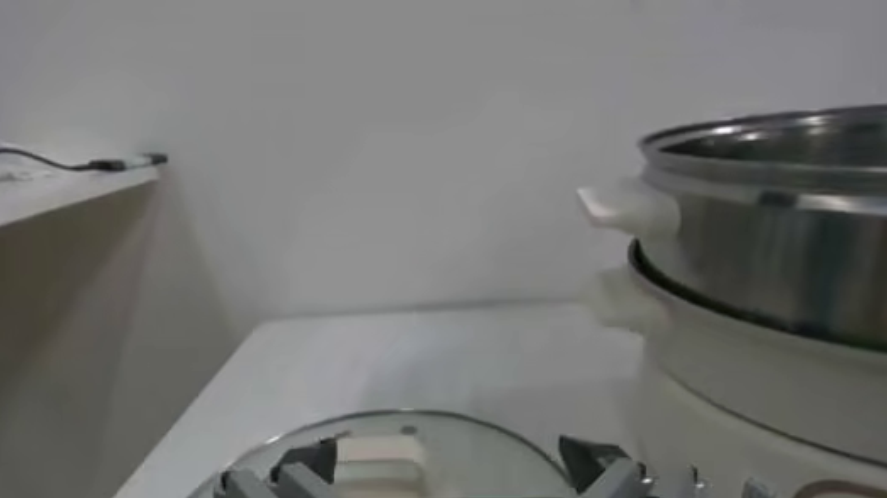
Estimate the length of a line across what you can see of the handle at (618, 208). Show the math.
Physical span ≈ 5.0 cm
Endpoints: (582, 208), (677, 208)
Apparent span = 677 - 582 = 95 px
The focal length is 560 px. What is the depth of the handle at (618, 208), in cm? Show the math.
Depth = focal length * physical span / apparent span = 560 * 5.0 / 95 = 29.5 cm
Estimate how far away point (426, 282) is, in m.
0.708
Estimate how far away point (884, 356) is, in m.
0.223
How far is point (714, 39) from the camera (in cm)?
57.2
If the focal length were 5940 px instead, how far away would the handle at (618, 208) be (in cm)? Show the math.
Depth = focal length * physical span / apparent span = 5940 * 5.0 / 95 = 312.6 cm
